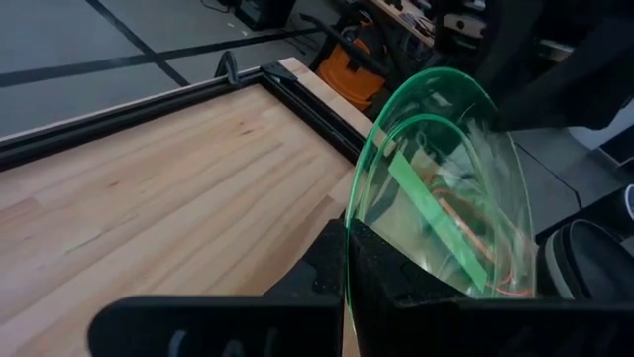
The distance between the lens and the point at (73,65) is 151.5 centimetres.
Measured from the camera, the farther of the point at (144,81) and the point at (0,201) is the point at (144,81).
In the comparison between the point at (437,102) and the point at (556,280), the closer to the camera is the point at (437,102).
